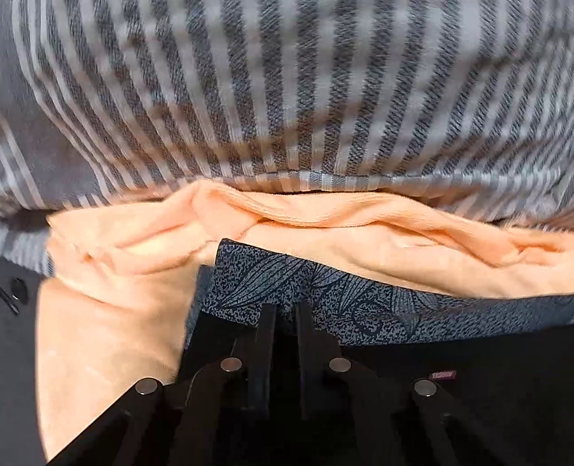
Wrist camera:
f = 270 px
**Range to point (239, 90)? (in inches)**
4.2

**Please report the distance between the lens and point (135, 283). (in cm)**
16.4

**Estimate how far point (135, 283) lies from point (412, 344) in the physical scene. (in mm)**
177

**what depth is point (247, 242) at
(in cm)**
17.3

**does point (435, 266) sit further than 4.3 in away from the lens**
Yes.

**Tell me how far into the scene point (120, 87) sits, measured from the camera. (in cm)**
9.8

